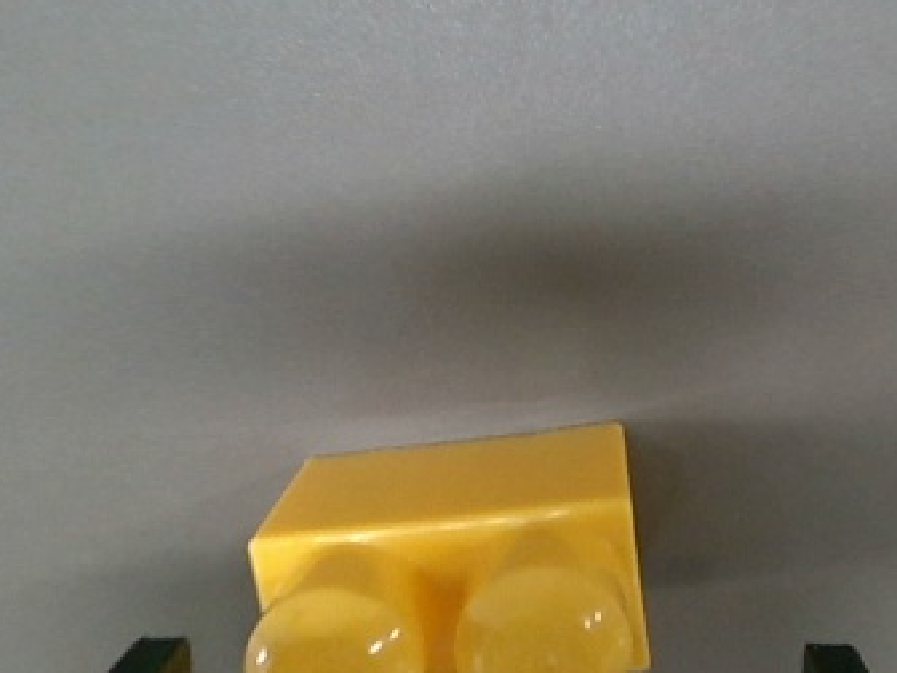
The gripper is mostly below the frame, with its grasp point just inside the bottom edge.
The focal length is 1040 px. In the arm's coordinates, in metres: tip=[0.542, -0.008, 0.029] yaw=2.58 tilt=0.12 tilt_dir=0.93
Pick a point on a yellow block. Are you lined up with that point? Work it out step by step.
Yellow block: at (465, 572)
Spot straight below the gripper: (501, 667)
Gap right in the picture ≈ -0.006 m
Gap up in the picture ≈ 0.013 m
Picture right, in the arm's axes = (cos(yaw), sin(yaw)) = (cos(2.58), sin(2.58)) = (-0.846, 0.533)
Picture up, in the arm's axes = (-sin(yaw), cos(yaw)) = (-0.533, -0.846)
Move = gap right * picture right + gap up * picture up = -0.006 * (-0.846, 0.533) + 0.013 * (-0.533, -0.846) = (-0.002, -0.014) m
New position = tip + move = (0.542, -0.008) + (-0.002, -0.014) = (0.540, -0.022) m
Distance to move = sqrt((-0.002)^2 + (-0.014)^2) = 0.014 m
Lined up (within 0.02 m)? 0.014 < 0.02, so yes
